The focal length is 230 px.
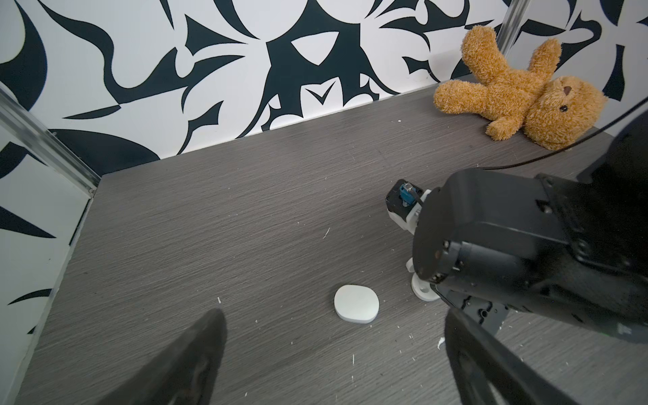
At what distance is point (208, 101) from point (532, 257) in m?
0.629

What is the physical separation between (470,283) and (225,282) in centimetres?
34.2

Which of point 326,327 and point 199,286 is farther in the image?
point 199,286

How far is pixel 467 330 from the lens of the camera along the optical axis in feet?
0.261

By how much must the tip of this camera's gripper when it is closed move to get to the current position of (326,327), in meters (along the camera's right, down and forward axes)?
(-0.008, 0.119, 0.212)

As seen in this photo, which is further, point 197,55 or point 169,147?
point 169,147

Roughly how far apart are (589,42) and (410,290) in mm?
758

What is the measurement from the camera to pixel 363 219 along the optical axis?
410mm

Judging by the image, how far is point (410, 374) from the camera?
271mm

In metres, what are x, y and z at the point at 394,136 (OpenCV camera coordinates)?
(0.150, -0.129, 0.552)

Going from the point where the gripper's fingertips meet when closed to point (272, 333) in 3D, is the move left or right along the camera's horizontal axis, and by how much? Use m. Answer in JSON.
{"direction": "left", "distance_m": 0.081}

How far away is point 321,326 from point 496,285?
24.5 cm

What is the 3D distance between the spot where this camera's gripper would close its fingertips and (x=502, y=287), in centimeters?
9.7

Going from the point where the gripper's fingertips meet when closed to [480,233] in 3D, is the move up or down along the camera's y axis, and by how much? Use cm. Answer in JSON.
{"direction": "up", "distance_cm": 3.2}

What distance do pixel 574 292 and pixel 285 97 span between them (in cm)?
61.7

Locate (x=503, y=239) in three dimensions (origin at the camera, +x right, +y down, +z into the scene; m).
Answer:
(0.083, 0.021, 0.111)

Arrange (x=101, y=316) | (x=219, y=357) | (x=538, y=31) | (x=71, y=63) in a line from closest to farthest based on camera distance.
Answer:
(x=219, y=357), (x=101, y=316), (x=71, y=63), (x=538, y=31)

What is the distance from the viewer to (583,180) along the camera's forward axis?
0.443 ft

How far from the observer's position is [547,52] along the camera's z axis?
492mm

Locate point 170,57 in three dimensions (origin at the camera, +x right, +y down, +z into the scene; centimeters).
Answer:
(-33.4, -26.1, 46.4)

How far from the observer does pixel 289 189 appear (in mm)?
466

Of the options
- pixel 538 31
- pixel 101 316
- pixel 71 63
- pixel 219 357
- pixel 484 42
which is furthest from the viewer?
pixel 538 31

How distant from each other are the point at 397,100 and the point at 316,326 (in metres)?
0.582

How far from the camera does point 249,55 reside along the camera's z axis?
513mm

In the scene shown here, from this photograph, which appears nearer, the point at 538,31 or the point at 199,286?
the point at 199,286

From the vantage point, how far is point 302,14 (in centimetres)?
50.0

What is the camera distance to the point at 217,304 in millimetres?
334
